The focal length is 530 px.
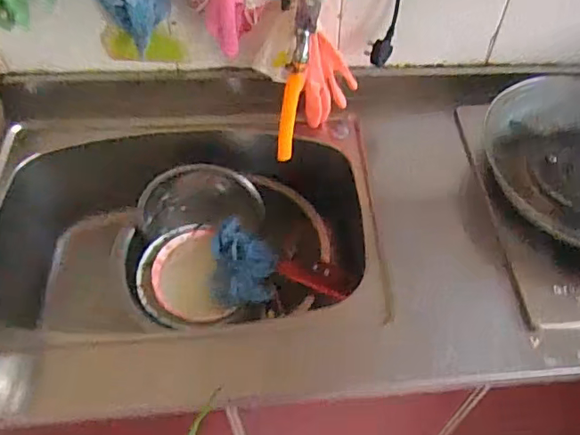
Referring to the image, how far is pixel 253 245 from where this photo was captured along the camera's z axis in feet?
2.64

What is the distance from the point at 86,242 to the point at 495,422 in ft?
2.80

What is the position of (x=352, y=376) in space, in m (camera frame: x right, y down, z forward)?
(0.097, 0.247, 0.811)

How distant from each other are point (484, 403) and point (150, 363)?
70.0cm

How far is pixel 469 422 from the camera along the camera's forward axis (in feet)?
3.53

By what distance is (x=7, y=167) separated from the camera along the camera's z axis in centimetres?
78.3

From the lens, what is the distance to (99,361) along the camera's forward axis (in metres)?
0.71

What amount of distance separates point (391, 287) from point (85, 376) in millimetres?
461

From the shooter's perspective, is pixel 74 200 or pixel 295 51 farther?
pixel 74 200

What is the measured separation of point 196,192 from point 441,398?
26.21 inches

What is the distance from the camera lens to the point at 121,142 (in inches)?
36.02

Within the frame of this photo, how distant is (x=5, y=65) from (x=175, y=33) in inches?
10.09

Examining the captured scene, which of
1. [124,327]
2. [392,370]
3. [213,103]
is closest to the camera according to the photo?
[124,327]

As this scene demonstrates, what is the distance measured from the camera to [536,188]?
27.30 inches

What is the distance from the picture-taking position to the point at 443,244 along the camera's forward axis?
82.3 centimetres

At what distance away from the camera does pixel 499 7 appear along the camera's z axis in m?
0.78

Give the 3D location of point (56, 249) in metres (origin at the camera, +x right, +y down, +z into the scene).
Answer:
(-0.360, 0.049, 0.843)

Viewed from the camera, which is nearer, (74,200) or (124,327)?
(124,327)

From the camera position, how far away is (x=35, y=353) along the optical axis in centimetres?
66.5

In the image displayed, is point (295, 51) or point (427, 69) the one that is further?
point (427, 69)

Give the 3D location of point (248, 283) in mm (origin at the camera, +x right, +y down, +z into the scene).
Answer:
(-60, 96, 768)

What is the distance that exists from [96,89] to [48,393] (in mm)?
478

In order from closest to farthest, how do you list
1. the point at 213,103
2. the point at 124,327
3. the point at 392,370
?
the point at 124,327 → the point at 392,370 → the point at 213,103
